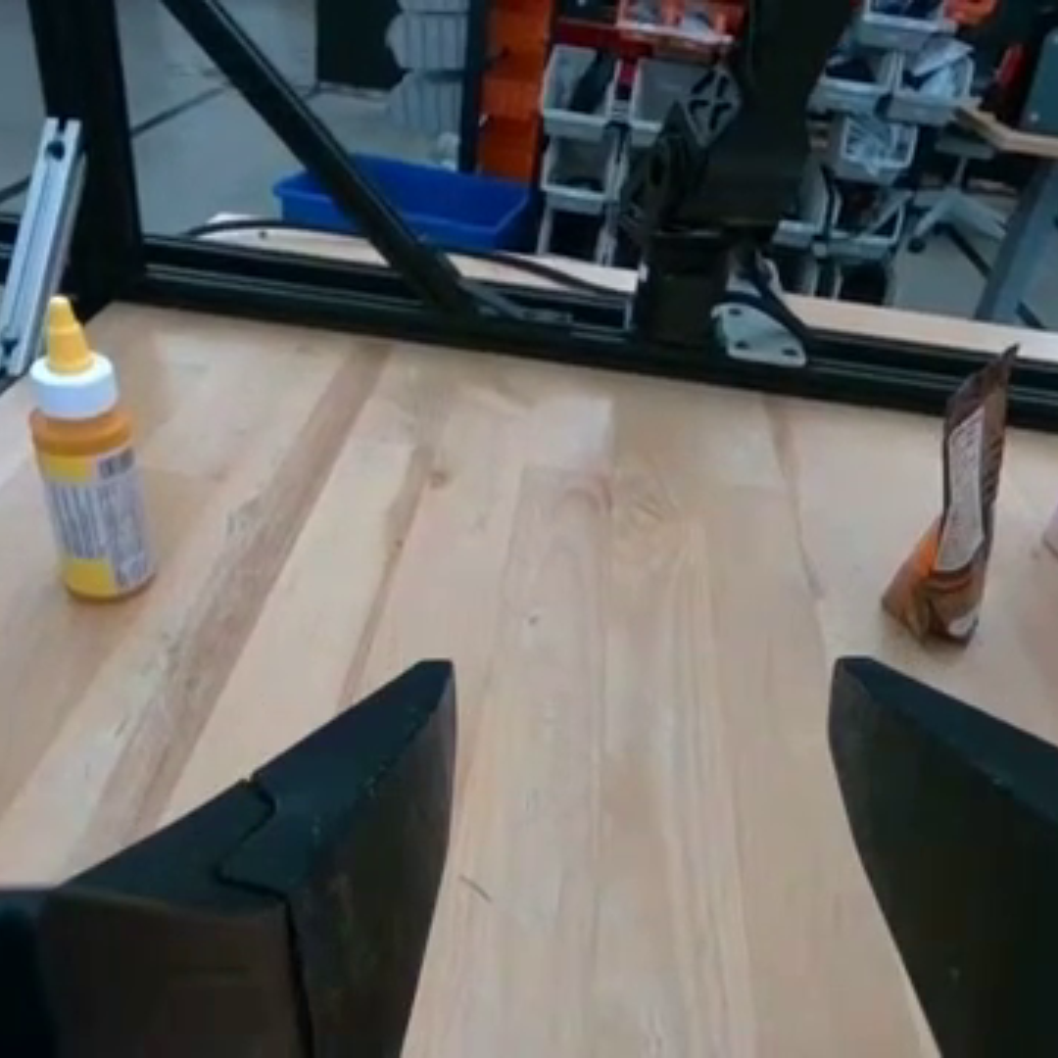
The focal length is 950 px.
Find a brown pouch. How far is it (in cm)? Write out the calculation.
Position in the image: (933, 598)
Edges: (920, 637), (1016, 349)
Span in the image = sqrt((1016 - 920)^2 + (637 - 349)^2) = 304 px
Physical span: about 12.7 cm
Depth = focal length * physical span / span in the image = 950 * 12.7 / 304 = 39.7 cm
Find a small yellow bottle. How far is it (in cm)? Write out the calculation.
Position in the image: (77, 424)
Edges: (55, 298), (115, 597)
Span in the image = sqrt((115 - 55)^2 + (597 - 298)^2) = 305 px
Physical span: about 11.7 cm
Depth = focal length * physical span / span in the image = 950 * 11.7 / 305 = 36.4 cm
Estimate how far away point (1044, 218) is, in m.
2.284
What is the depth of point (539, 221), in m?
2.163
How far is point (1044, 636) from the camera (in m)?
0.432
